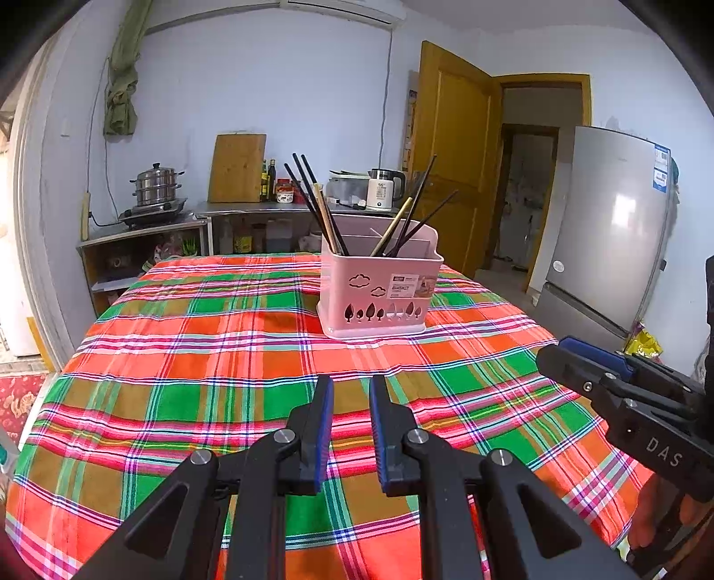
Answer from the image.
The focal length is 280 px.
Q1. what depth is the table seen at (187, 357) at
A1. 0.9 ft.

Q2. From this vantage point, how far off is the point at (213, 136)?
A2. 4.1 ft.

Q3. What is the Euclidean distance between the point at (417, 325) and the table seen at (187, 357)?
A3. 1.0 ft.

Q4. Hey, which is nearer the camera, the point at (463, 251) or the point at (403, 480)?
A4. The point at (403, 480).

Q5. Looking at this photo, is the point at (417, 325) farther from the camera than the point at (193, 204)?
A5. No.

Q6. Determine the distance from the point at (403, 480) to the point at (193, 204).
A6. 6.0 ft.

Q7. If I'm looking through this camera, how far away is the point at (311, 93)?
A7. 4.4 ft.

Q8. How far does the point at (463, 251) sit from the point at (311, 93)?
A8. 5.3 ft.

